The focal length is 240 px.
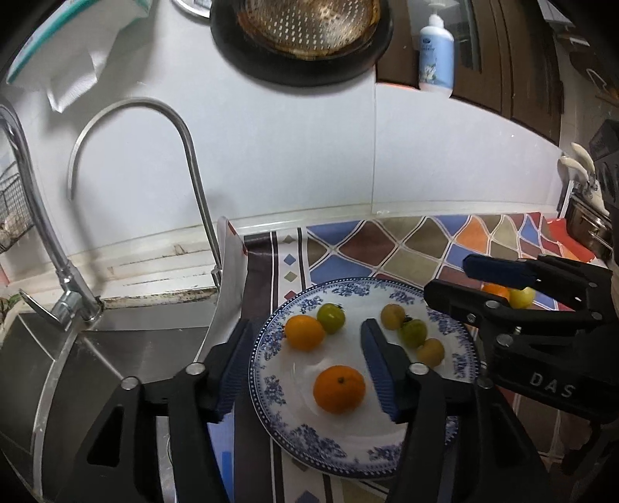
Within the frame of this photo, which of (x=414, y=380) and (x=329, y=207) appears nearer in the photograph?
(x=414, y=380)

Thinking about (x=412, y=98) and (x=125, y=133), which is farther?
(x=412, y=98)

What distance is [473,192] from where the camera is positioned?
1.183 feet

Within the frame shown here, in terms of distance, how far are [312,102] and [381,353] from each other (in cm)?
29.3

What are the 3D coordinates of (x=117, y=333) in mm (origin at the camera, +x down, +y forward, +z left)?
(104, 258, 279)

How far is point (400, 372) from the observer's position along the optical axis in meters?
0.08

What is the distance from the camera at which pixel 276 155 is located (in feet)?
0.95

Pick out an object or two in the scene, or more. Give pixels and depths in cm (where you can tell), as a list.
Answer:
- green fruit [331,317]: 22.0 cm
- steel sink [96,355]
- blue-and-white plate [348,453]: 13.0 cm
- pan [302,35]
- steel pot [588,228]
- bottle [436,53]

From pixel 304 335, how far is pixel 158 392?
15.0 centimetres

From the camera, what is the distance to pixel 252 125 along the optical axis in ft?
0.86

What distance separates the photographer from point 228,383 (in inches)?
3.15

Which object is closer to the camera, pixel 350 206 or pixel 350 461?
pixel 350 461

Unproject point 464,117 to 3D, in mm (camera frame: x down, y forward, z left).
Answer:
(-242, 274, -264)

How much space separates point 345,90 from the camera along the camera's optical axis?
247mm

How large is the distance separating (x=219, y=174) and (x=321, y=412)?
30.1 centimetres

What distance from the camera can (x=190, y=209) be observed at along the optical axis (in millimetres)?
312

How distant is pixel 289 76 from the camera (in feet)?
0.71

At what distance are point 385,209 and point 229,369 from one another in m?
0.34
